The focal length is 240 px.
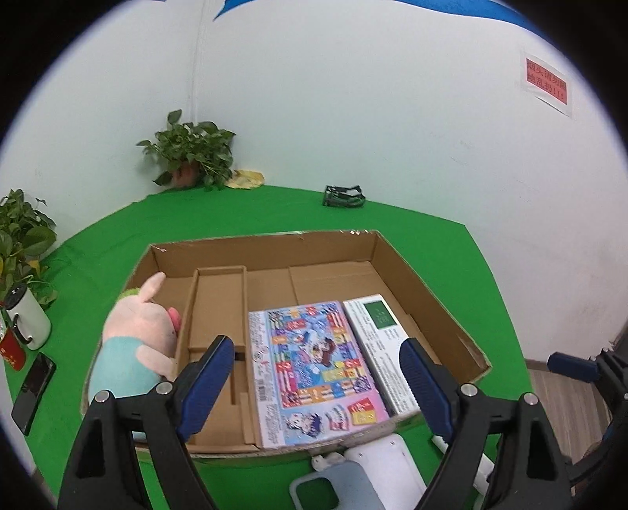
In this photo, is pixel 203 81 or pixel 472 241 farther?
pixel 203 81

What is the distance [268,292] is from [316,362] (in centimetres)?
19.2

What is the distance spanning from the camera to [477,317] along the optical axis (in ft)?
1.439

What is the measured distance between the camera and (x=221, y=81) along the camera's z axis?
3.084 ft

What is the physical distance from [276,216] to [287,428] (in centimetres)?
72.2

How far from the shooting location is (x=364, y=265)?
1.697 ft

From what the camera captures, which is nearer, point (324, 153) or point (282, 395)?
point (282, 395)

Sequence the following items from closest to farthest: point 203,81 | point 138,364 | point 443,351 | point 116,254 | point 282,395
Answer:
point 138,364, point 282,395, point 443,351, point 116,254, point 203,81

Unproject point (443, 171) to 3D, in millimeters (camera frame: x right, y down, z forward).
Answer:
(530, -401, 840)

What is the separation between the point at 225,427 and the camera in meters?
0.194

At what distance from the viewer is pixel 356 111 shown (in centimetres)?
86.4

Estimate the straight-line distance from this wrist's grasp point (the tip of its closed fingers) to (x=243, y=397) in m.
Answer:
0.131

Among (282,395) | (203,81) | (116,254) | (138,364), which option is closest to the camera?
(138,364)

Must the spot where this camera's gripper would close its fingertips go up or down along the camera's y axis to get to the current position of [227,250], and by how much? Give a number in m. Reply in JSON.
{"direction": "up", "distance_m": 0.069}

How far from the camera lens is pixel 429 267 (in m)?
0.600

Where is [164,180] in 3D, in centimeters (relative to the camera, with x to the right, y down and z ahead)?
(-84.3, -49.7, 110.8)

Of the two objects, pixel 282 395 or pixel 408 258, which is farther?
pixel 408 258

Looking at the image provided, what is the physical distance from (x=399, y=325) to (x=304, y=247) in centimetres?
24.5

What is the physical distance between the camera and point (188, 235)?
690 millimetres

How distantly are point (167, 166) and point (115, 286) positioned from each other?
97.0cm

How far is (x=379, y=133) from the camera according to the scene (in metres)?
0.880

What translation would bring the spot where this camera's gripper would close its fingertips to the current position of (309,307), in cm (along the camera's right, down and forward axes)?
(-0.7, 2.1, 21.6)

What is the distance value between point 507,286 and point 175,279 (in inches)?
52.34

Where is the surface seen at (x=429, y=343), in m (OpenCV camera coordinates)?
(0.179, 0.116, 0.336)

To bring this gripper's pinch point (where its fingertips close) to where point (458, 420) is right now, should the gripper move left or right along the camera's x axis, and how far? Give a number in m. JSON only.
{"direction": "right", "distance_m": 0.047}

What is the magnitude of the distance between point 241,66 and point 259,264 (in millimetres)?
1137

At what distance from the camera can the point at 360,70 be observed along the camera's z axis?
75.1 centimetres
